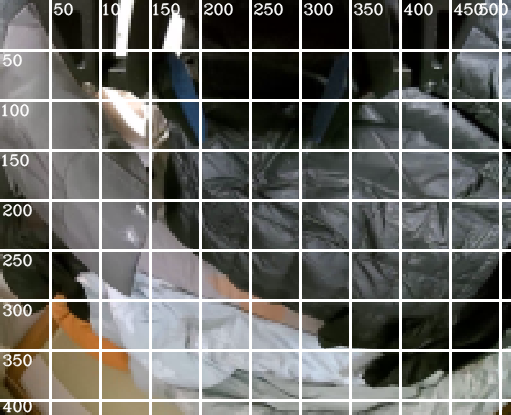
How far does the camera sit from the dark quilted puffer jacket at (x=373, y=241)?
14.6 centimetres
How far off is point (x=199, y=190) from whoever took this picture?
16.6 centimetres
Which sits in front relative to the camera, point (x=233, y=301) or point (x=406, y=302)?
point (x=406, y=302)
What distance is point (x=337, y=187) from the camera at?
14.2 centimetres
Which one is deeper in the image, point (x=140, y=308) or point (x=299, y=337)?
point (x=140, y=308)
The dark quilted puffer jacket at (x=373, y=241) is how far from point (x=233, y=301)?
26.8 centimetres
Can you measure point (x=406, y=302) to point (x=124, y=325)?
46.6 centimetres
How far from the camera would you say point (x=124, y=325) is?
33.7 centimetres
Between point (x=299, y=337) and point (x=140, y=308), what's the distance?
30.8 centimetres
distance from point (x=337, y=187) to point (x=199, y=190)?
10.1 centimetres
